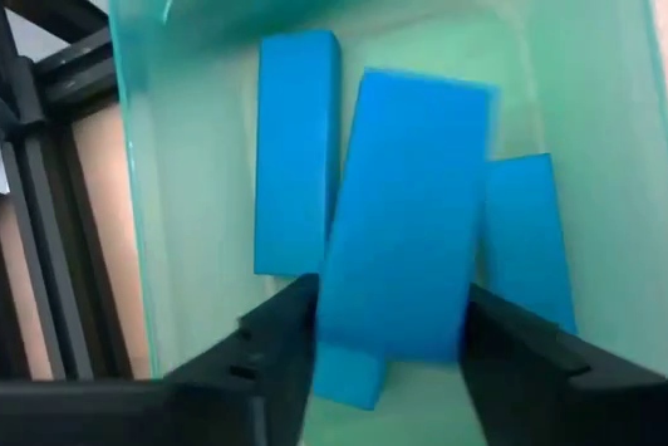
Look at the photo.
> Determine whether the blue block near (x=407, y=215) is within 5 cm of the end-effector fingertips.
yes
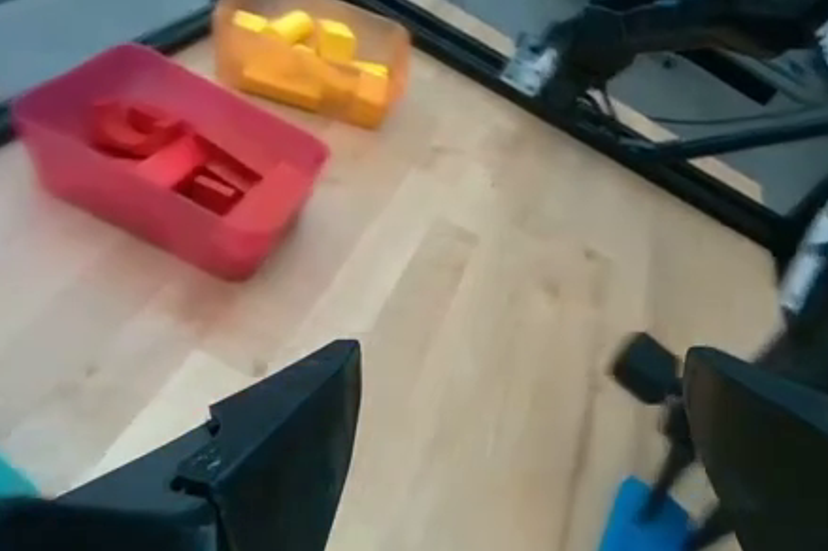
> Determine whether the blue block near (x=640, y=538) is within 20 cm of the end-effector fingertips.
no
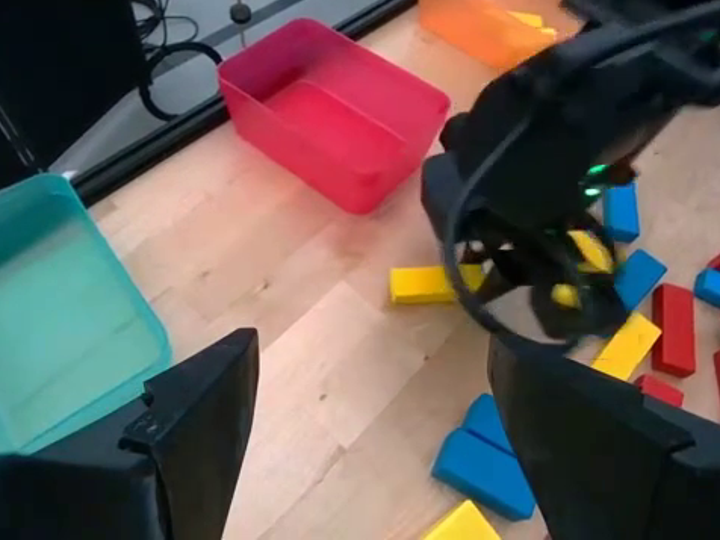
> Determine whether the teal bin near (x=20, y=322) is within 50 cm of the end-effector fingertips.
yes
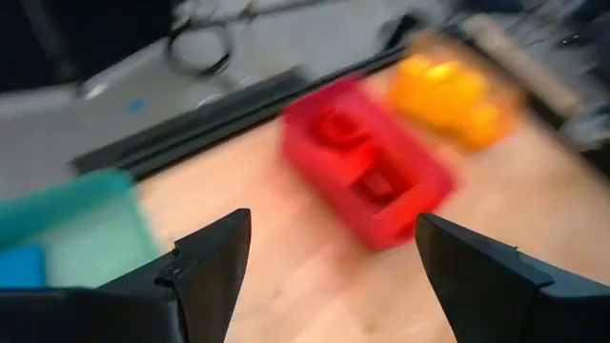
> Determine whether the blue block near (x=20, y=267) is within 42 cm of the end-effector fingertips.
yes
